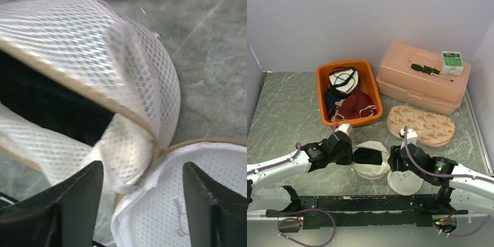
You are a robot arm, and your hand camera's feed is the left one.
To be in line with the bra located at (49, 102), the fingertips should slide 8.6 centimetres left.
